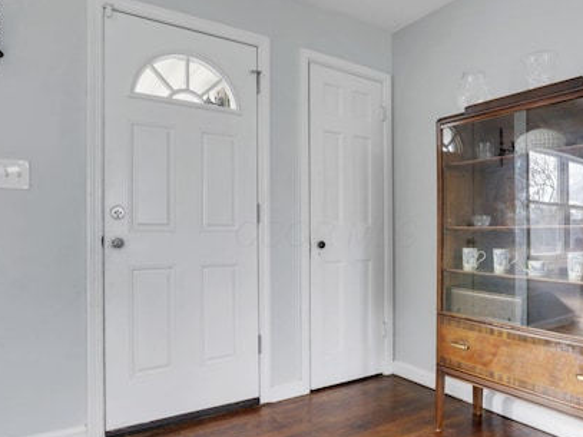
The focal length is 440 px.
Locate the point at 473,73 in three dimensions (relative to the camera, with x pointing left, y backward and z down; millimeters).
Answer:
(-953, -2279, -753)

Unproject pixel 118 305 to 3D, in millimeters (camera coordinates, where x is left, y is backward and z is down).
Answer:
(834, -2221, 428)

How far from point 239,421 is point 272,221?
1111 millimetres

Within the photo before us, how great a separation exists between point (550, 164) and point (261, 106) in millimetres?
1553

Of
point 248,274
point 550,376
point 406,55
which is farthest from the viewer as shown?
point 406,55

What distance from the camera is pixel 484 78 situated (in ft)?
7.54

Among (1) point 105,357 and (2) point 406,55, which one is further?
(2) point 406,55

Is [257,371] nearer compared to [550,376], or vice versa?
[550,376]

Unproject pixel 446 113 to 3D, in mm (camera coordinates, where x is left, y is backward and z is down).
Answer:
(-968, -2723, -648)

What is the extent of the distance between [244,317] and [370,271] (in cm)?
95

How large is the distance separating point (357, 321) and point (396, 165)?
3.64ft

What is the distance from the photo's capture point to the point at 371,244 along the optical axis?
9.86 feet

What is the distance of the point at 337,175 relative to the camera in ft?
9.44

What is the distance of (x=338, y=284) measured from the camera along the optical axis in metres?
2.89

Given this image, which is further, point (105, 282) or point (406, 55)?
point (406, 55)

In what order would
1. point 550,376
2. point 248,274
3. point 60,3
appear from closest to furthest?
1. point 550,376
2. point 60,3
3. point 248,274

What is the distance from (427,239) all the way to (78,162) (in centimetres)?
202

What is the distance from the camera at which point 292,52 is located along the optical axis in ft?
8.99

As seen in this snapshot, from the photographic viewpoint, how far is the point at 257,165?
260 cm

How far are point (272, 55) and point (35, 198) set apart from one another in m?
1.47

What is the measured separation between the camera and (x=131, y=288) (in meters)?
2.25

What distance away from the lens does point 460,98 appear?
2.32 m

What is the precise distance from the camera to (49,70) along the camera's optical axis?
2.11 metres
